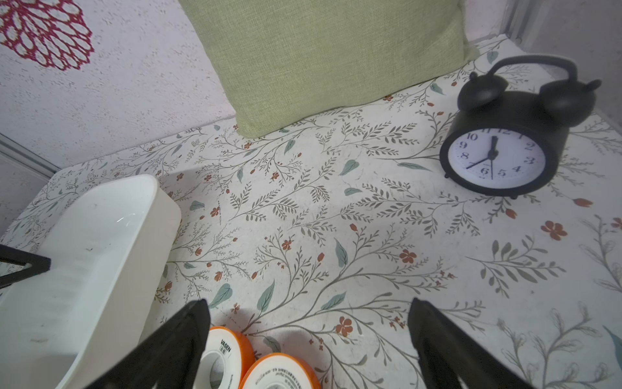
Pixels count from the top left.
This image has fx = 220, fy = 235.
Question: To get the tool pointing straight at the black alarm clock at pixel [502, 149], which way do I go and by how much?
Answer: 172 millimetres to the right; 32 millimetres up

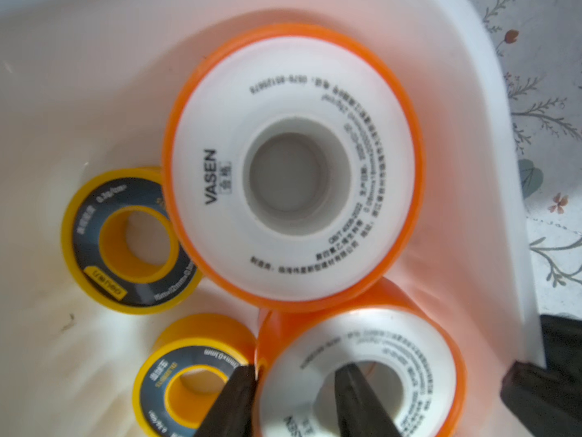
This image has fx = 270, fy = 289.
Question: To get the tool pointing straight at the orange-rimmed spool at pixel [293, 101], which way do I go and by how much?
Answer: 3 millimetres to the left; 83 millimetres up

